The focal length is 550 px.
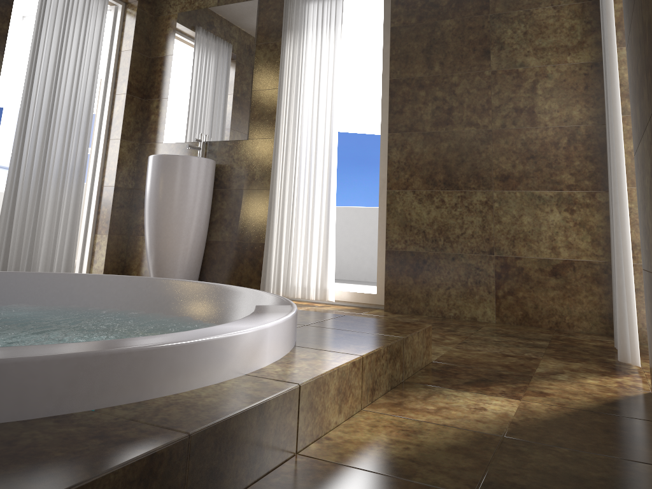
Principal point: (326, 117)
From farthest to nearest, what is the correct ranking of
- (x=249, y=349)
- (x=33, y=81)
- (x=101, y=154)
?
(x=101, y=154)
(x=33, y=81)
(x=249, y=349)

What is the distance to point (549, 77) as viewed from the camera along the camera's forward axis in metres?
3.12

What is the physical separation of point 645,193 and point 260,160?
2.70 m

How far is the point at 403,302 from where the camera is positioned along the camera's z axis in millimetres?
3207

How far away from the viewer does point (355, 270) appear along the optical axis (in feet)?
19.9

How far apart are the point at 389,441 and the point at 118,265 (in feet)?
11.3

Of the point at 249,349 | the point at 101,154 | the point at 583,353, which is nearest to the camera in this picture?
the point at 249,349

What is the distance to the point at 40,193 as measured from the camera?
3483mm

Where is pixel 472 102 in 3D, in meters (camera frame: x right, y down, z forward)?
(0.88, -0.09, 3.28)

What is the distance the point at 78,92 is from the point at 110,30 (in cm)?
79

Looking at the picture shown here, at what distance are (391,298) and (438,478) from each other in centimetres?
232

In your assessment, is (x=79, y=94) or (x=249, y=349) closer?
(x=249, y=349)

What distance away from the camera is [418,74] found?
3470 millimetres

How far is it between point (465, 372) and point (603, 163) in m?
1.62

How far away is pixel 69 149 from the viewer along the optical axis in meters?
3.70

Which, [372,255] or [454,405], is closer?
[454,405]

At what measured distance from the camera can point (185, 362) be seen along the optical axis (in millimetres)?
997

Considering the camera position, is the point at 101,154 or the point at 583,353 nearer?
the point at 583,353

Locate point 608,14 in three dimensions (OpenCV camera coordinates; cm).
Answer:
(113, -41, 221)

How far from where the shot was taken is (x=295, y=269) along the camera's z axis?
11.5ft

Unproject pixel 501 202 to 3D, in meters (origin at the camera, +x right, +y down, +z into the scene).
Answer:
(0.99, 0.48, 3.09)

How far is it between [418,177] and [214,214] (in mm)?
1504

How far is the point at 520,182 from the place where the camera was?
3071 mm
